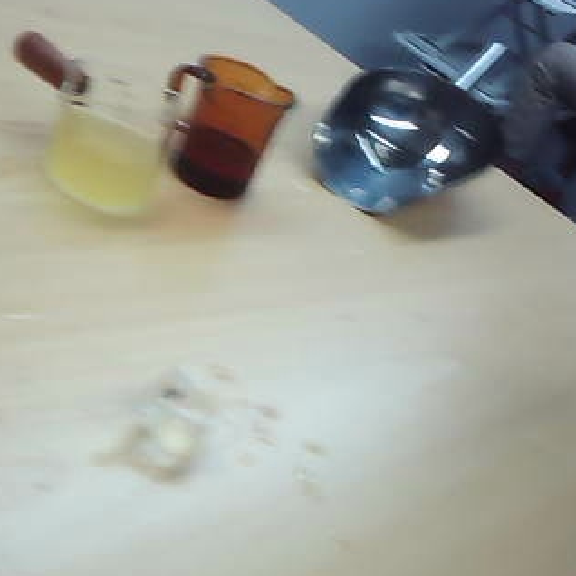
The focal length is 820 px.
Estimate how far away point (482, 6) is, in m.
3.196
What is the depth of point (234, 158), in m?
0.464
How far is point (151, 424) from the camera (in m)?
0.306
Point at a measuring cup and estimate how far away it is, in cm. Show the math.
Pixel: (243, 105)
Opposite edges: (181, 180), (246, 64)
Apparent size = sqrt((246 - 181)**2 + (180 - 64)**2) = 133 px
Physical size ~ 7.9 cm
Depth = focal length * physical size / apparent size = 820 * 7.9 / 133 = 48.7 cm
